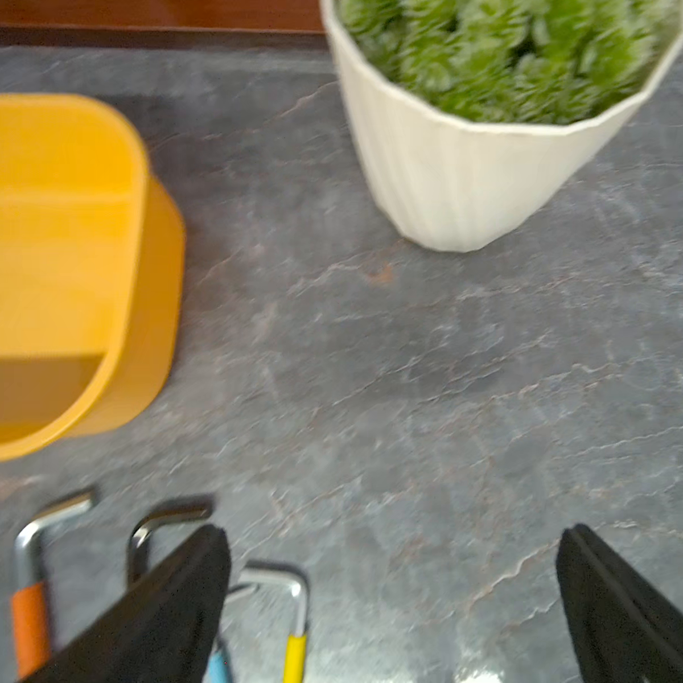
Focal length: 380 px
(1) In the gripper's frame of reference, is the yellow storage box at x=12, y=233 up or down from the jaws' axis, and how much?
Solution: 0.033 metres up
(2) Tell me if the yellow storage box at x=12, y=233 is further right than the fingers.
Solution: no
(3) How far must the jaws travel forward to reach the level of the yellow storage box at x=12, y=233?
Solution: 0.176 metres
